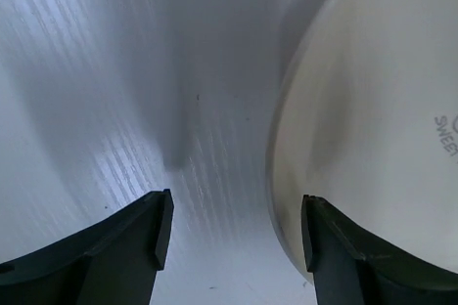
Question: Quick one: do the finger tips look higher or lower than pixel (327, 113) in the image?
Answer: lower

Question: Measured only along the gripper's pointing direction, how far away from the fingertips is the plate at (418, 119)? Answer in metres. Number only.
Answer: 0.031

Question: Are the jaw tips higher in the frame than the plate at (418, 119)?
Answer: no

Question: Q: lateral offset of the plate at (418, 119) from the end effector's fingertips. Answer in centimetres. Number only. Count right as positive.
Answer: 7.5

